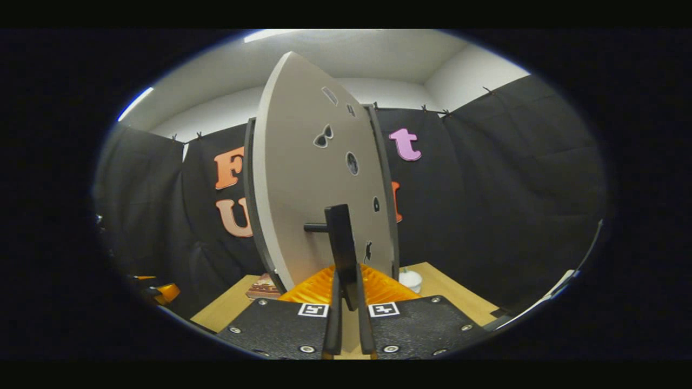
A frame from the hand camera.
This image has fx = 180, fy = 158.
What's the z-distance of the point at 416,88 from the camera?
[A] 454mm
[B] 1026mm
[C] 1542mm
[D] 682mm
C

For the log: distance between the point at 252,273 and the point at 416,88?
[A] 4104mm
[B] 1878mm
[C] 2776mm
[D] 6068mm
C

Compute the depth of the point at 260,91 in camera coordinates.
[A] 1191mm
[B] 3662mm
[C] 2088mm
A

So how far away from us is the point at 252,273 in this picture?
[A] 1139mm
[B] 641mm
A

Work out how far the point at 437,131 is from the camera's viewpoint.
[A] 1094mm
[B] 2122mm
A

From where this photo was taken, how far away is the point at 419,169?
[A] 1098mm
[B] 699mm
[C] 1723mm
A

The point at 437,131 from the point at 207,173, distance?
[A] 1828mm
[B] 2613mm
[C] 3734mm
A

